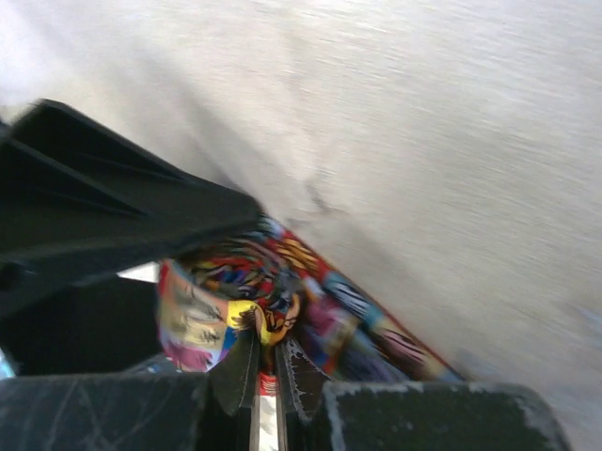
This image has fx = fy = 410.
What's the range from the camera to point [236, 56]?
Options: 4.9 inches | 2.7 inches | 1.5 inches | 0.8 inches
4.9 inches
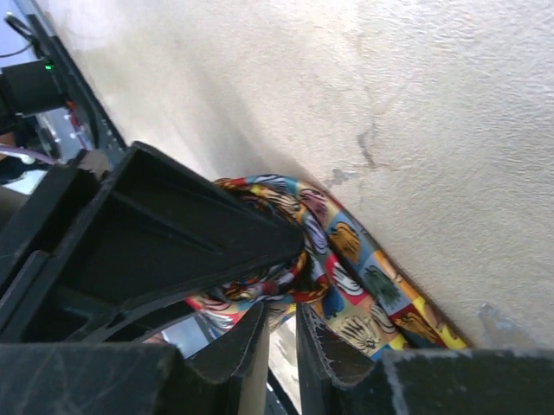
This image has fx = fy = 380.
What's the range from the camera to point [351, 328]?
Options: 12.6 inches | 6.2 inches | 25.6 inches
6.2 inches
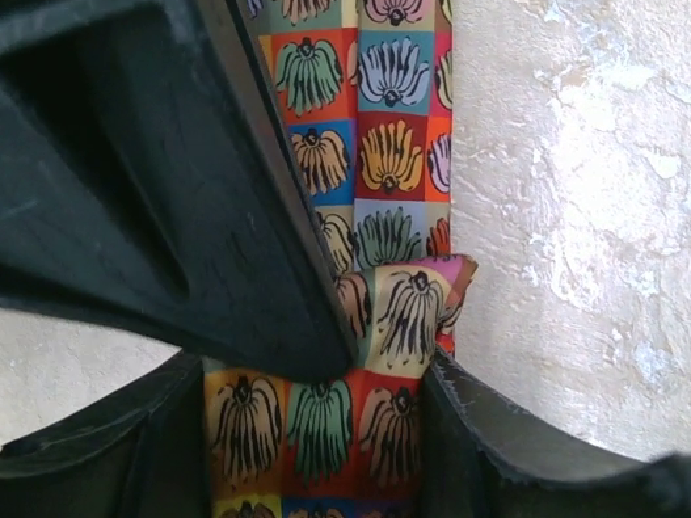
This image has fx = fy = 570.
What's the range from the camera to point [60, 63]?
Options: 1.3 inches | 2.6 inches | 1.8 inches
2.6 inches
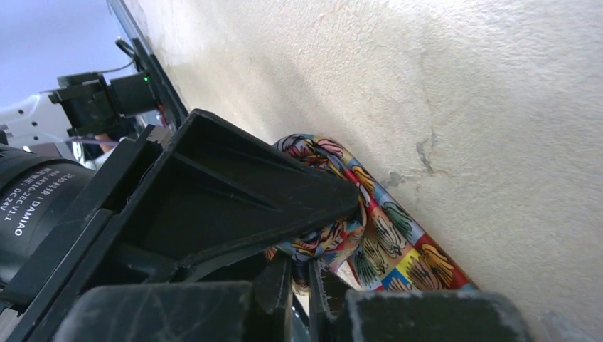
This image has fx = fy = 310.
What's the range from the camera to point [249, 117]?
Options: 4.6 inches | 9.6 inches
9.6 inches
